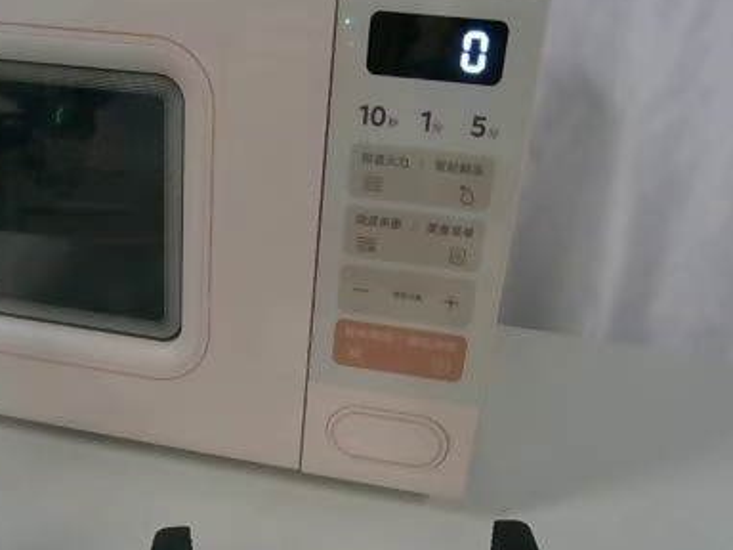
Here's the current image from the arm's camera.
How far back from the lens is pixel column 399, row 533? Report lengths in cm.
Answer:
35.8 cm
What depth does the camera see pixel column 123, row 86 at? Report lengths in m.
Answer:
0.320 m
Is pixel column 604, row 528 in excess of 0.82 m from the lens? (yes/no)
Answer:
No
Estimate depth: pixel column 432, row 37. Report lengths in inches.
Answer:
11.6 in
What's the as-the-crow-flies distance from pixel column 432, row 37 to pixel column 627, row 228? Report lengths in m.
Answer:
0.406 m
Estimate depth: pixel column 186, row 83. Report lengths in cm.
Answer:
31.4 cm
